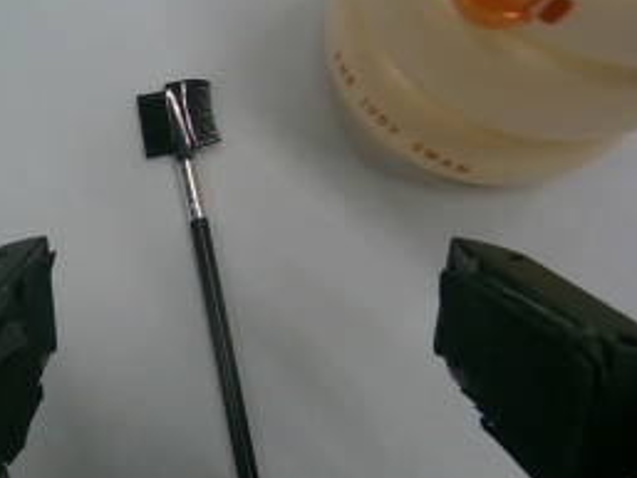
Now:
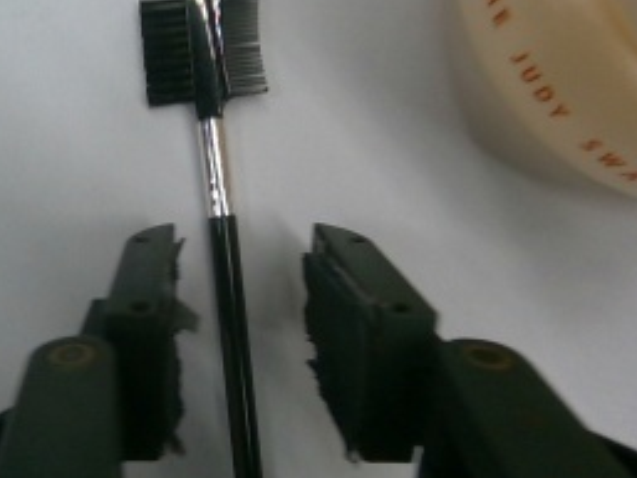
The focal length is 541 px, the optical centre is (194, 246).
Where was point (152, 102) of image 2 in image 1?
[148, 156]
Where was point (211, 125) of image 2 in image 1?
[186, 164]
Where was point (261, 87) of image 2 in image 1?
[216, 139]
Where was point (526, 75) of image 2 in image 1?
[371, 111]
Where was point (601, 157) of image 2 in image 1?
[425, 153]
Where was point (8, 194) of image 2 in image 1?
[58, 219]
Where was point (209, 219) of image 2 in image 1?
[190, 223]
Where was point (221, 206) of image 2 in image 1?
[197, 212]
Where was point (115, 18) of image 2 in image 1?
[122, 108]
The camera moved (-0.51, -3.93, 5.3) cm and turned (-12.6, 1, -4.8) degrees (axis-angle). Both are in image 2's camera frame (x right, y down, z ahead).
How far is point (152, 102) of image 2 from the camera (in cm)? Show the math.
Same point in image 1: (148, 156)
Lens distortion: small
Without the rotation = (148, 156) rotated by (12.6, -1, 4.8) degrees = (149, 22)
Shift in y = 22 - 102 = -80 px
Pixels from centre = 22 - 246 = -224 px
Depth = (focal length * move down - pixels from centre * move ahead) / shift = (541 * (-3.93) - (-224) * 5.3) / (-80) = (-2126.13 - (-1187.2)) / (-80) = -938.93 / (-80) = 11.7 cm
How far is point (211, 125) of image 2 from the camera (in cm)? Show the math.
Same point in image 1: (186, 164)
Lens distortion: small
Without the rotation = (186, 164) rotated by (12.6, -1, 4.8) degrees = (188, 35)
Shift in y = 35 - 125 = -90 px
Pixels from centre = 35 - 246 = -211 px
Depth = (focal length * move down - pixels from centre * move ahead) / shift = (541 * (-3.93) - (-211) * 5.3) / (-90) = (-2126.13 - (-1118.3)) / (-90) = -1007.83 / (-90) = 11.2 cm
